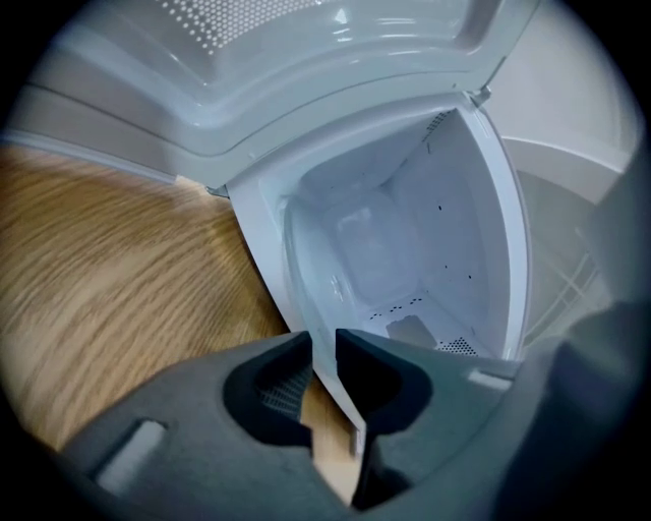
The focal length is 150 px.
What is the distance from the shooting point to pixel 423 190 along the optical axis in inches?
7.96

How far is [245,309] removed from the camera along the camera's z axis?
109mm

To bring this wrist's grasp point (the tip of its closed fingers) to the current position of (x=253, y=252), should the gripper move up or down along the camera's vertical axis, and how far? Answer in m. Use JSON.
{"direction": "up", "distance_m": 0.058}

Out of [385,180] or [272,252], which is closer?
[272,252]

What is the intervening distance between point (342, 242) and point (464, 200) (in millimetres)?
264

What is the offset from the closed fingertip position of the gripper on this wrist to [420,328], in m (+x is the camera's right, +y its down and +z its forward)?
(0.170, 0.077, 0.137)

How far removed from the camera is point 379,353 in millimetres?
62

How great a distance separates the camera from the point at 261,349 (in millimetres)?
70

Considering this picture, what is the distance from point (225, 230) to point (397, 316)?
347mm

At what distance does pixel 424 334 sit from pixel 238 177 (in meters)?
0.34

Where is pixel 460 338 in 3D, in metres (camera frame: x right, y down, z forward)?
(0.209, 0.125, 0.178)

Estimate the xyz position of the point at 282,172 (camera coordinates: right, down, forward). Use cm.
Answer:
(-3.2, -6.4, 10.4)

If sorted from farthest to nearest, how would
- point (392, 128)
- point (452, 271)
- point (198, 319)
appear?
point (452, 271) > point (392, 128) > point (198, 319)

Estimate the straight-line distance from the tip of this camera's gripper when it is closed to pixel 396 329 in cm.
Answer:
23.2

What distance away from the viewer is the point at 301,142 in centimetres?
8.9

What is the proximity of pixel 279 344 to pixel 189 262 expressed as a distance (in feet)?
0.24

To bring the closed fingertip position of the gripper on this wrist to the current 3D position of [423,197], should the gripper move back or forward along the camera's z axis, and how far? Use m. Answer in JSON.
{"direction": "forward", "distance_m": 0.104}

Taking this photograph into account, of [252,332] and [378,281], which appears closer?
[252,332]

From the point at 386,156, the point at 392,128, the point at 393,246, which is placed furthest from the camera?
the point at 393,246

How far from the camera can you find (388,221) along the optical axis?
1.109 ft

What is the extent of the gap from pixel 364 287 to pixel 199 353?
0.36 meters

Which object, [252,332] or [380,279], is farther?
[380,279]

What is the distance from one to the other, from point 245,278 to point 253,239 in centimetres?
3.7

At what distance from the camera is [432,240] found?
0.25m

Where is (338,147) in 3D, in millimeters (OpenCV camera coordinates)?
(10, -84, 101)

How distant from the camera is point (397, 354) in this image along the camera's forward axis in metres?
0.06

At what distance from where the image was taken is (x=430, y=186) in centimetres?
17.9
